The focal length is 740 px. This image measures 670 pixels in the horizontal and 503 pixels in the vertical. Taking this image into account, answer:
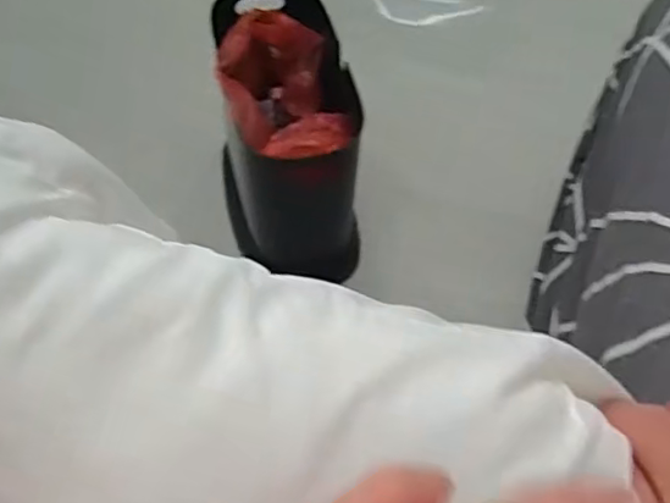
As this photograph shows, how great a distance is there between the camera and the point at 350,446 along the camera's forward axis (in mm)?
180

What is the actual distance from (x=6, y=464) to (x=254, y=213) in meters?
0.785

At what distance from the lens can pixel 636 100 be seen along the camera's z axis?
0.760 m

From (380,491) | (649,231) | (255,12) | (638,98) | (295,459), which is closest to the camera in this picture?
(380,491)

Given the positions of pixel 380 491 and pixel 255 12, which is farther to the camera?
pixel 255 12

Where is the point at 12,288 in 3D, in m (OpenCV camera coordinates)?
(-0.070, 0.008, 0.159)

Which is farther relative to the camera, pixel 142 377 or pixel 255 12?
pixel 255 12

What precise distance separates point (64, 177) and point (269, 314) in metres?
0.061

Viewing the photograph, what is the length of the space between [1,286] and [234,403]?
0.058 meters

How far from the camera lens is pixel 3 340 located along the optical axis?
0.519 feet

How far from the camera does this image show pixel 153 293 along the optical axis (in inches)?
6.70

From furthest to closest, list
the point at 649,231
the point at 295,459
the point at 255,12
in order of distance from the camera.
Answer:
the point at 255,12 → the point at 649,231 → the point at 295,459

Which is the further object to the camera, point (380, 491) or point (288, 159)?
point (288, 159)

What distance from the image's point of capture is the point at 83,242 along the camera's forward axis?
0.551ft

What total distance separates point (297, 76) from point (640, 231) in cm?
51.6

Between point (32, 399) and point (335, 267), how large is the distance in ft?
2.749

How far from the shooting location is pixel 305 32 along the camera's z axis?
3.185ft

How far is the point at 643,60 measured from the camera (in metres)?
0.766

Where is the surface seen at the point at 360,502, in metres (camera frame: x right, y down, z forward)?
(0.005, 0.052, 0.151)

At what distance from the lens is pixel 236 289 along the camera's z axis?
18.6 cm

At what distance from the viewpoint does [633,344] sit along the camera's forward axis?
559mm

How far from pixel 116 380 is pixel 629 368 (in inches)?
19.22

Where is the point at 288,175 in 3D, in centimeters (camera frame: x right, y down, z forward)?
(-5.3, -8.6, 83.3)
